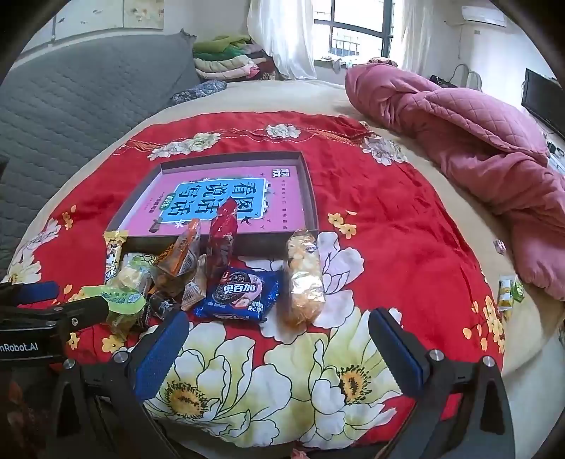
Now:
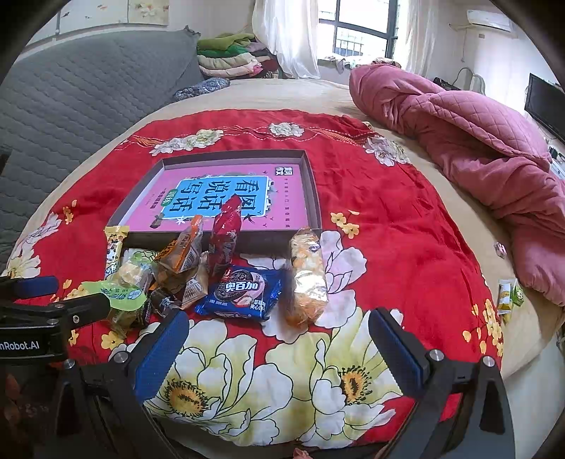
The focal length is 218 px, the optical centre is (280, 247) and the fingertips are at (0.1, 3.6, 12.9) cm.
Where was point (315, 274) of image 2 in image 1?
[311, 275]
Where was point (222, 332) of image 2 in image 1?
[221, 333]
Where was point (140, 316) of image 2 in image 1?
[140, 319]
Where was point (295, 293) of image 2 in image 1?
[292, 294]
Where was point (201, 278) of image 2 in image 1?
[200, 281]
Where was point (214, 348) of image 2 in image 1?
[213, 350]
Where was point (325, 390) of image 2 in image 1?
[324, 390]
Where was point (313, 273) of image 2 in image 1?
[309, 274]
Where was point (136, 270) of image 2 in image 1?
[135, 274]
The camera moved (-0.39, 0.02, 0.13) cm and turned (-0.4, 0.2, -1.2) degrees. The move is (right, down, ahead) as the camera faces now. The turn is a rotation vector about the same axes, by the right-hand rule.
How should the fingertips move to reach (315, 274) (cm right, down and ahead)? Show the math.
In image 1: (311, 275)
Lens distortion: small
Without the rotation = (311, 275) rotated by (0.4, -0.2, 1.2) degrees = (310, 274)
Disparity in x = 310 - 315 = -5 px, too small to triangulate
Depth ≈ 18.5 cm
Right of the camera = (x - centre x) × depth / focal length = (315 - 280) × 18.5 / 218 = 3.0 cm
Down from the camera = (y - centre y) × depth / focal length = (274 - 247) × 18.5 / 218 = 2.3 cm
From the fingertips = (right, down, depth) - fingertips = (3.0, 2.3, 18.5) - (0.1, 3.6, 12.9) = (2.9, -1.3, 5.6) cm
Between the fingers? no
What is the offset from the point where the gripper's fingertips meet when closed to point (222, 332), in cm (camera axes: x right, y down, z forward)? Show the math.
In image 1: (221, 333)
Lens distortion: small
Without the rotation = (221, 333) rotated by (0.4, -0.2, 1.2) degrees = (219, 330)
Disparity in x = 219 - 222 = -3 px, too small to triangulate
Depth ≈ 18.5 cm
Right of the camera ≈ -5.3 cm
Down from the camera ≈ 7.8 cm
From the fingertips = (right, down, depth) - fingertips = (-5.3, 7.8, 18.5) - (0.1, 3.6, 12.9) = (-5.4, 4.2, 5.6) cm
Between the fingers? no
